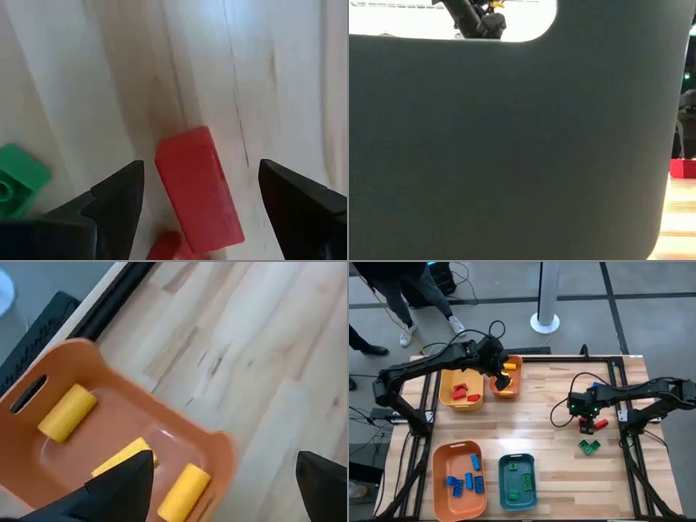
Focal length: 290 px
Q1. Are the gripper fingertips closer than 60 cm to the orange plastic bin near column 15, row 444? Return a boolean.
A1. true

